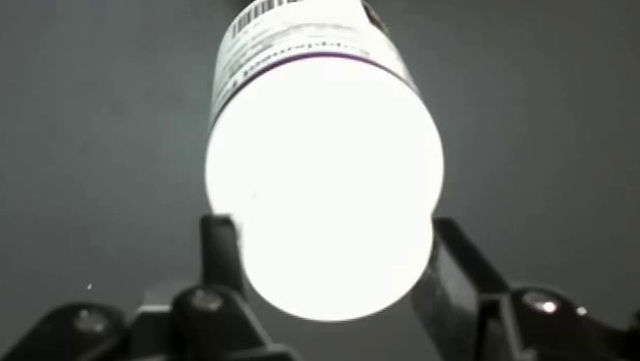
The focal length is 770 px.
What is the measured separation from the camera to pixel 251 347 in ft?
0.365

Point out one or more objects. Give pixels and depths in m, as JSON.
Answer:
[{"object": "bottle", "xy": [325, 132], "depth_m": 0.162}]

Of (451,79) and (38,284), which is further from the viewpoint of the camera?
(38,284)

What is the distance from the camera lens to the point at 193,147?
321 mm

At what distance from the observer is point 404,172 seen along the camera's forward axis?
16.8 cm

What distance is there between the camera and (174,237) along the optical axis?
0.343 metres

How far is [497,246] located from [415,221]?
19.9 centimetres

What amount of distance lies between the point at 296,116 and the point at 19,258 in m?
0.231

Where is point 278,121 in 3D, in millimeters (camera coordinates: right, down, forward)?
(-9, -13, 165)

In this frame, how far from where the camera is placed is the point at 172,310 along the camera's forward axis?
0.404 feet

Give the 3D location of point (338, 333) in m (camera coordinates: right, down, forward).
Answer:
(0.008, 0.075, 0.381)

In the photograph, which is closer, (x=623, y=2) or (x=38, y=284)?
(x=623, y=2)

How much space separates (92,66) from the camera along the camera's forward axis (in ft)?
0.981

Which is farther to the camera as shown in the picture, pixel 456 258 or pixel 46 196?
pixel 46 196

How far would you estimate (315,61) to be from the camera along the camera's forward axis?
6.71 inches

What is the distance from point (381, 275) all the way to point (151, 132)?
173 mm

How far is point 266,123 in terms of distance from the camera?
0.544ft
